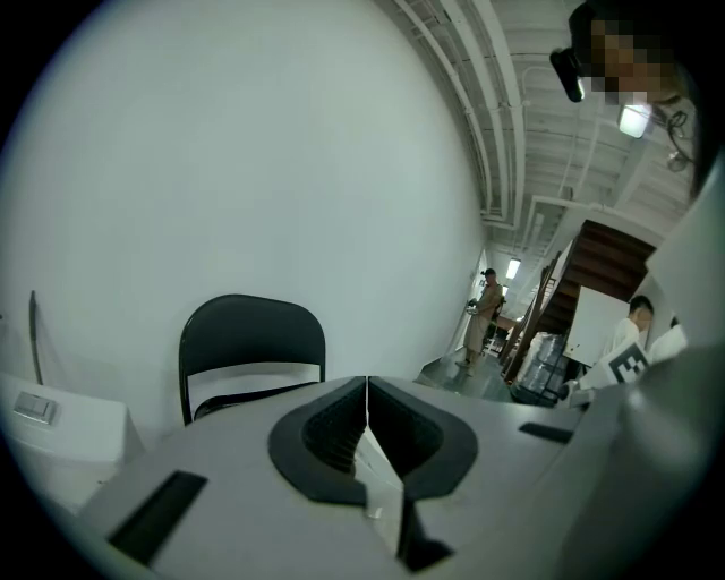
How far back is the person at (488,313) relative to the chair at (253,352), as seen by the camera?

2.22 meters

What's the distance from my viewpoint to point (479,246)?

2.36 meters

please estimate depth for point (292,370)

0.61 meters

